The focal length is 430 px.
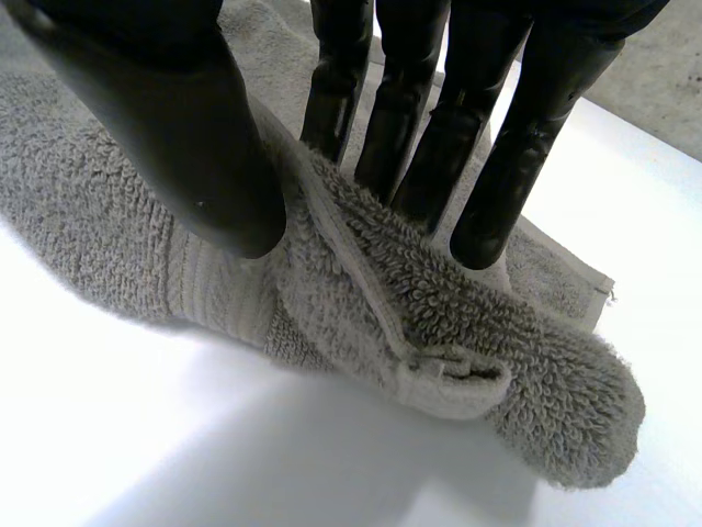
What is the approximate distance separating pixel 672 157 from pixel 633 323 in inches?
13.65

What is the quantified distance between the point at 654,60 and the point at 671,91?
1.79 inches

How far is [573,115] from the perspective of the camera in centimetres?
56.5

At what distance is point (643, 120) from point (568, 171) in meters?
0.22

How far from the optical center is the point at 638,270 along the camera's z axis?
373mm

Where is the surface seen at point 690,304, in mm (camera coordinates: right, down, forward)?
(284, 37, 354)

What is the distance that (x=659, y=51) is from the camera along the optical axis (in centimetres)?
54.5

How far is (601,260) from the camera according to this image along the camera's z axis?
37.4cm

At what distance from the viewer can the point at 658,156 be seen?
1.768 feet

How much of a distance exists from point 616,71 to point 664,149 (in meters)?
0.12

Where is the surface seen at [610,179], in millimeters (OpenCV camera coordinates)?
(290, -88, 472)

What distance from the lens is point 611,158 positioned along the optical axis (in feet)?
1.66

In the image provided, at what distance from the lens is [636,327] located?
0.32 metres

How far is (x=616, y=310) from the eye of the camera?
1.086ft

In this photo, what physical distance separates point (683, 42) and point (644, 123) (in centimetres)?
9.9

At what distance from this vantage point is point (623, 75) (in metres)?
0.58

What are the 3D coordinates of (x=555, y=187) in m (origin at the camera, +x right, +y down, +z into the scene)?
(0.213, -0.074, 0.439)
